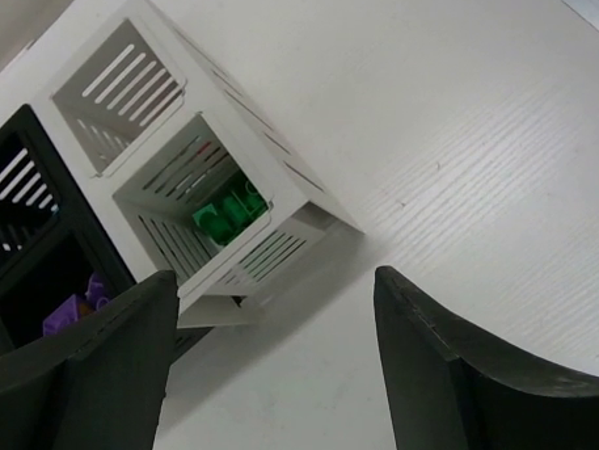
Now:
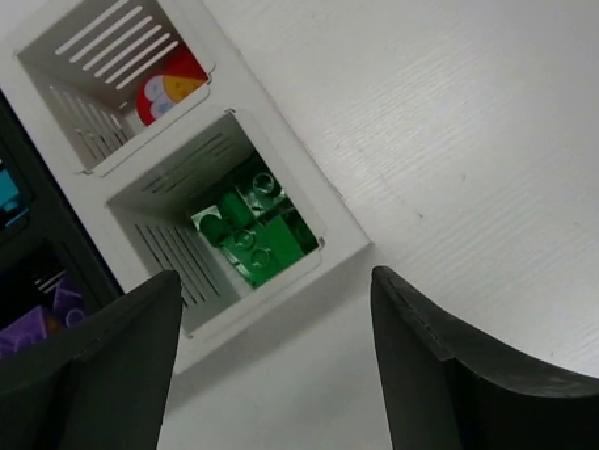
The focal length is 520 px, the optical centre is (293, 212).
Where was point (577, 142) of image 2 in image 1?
[539, 120]
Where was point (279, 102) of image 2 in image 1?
[275, 124]
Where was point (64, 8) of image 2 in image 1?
[83, 59]
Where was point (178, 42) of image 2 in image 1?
hidden
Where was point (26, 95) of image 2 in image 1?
[58, 125]
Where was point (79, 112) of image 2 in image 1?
[102, 139]
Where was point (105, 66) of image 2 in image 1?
[126, 105]
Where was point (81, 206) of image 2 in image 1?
[95, 202]
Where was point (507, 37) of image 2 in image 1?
[465, 39]
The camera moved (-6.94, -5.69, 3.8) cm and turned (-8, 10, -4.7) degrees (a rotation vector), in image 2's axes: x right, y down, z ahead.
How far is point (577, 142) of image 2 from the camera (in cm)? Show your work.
Same point in image 1: (539, 120)
Lens distortion: small
Corrected for the turn = (539, 120) rotated by (8, -10, 4.7) degrees = (450, 68)
Shift in x = 450 - 577 = -127 px
Pixels from centre = 450 - 293 = 157 px
Depth = (focal length * move right - pixels from centre * move ahead) / shift = (520 * (-6.94) - 157 * 3.8) / (-127) = (-3608.8 - 596.6) / (-127) = -4205.4 / (-127) = 33.1 cm
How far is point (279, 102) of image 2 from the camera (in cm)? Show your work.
Same point in image 1: (275, 124)
Lens distortion: small
Corrected for the turn = (275, 124) rotated by (8, -10, 4.7) degrees = (191, 39)
Shift in x = 191 - 279 = -88 px
Pixels from centre = 191 - 293 = -102 px
Depth = (focal length * move right - pixels from centre * move ahead) / shift = (520 * (-6.94) - (-102) * 3.8) / (-88) = (-3608.8 - (-387.6)) / (-88) = -3221.2 / (-88) = 36.6 cm
